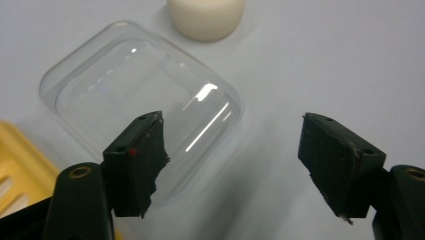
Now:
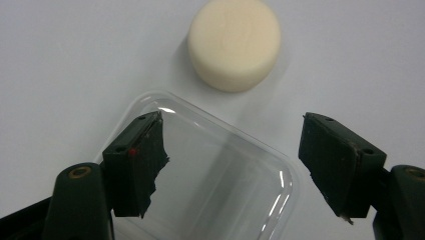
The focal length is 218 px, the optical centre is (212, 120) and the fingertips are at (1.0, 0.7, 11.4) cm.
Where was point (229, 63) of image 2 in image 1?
[201, 1]
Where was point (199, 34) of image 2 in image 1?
out of view
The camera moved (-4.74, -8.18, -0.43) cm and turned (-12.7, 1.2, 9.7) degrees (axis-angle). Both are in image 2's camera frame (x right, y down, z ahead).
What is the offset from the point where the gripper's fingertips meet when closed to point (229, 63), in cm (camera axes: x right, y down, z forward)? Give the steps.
In image 1: (201, 1)
Lens distortion: small
With the camera's turn undone = (201, 1) rotated by (12.7, -1.2, -9.7) degrees = (166, -67)
Shift in y = -67 − 63 = -130 px
Pixels from centre = -67 − 120 = -187 px
Depth = (focal length × move down − pixels from centre × move ahead) / shift = (218 × (-8.18) − (-187) × (-0.43)) / (-130) = (-1783.24 − 80.41) / (-130) = -1863.65 / (-130) = 14.3 cm
Right of the camera = (x − centre x) × depth / focal length = (229 − 212) × 14.3 / 218 = 1.1 cm
Down from the camera = (y − centre y) × depth / focal length = (63 − 120) × 14.3 / 218 = -3.7 cm
From the fingertips = (right, down, depth) − fingertips = (1.1, -3.7, 14.3) − (1.0, 0.7, 11.4) = (0.1, -4.4, 2.9) cm
Between the fingers? no
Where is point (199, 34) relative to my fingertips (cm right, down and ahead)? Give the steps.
In image 1: out of view, so can't triangulate
Depth by eye ≈ 14.5 cm
Right of the camera = (x − centre x) × depth / focal length = (199 − 212) × 14.5 / 218 = -0.9 cm
Down from the camera = (y − centre y) × depth / focal length = (34 − 120) × 14.5 / 218 = -5.7 cm
From the fingertips = (right, down, depth) − fingertips = (-0.9, -5.7, 14.5) − (1.0, 0.7, 11.4) = (-1.9, -6.4, 3.1) cm
Between the fingers? no
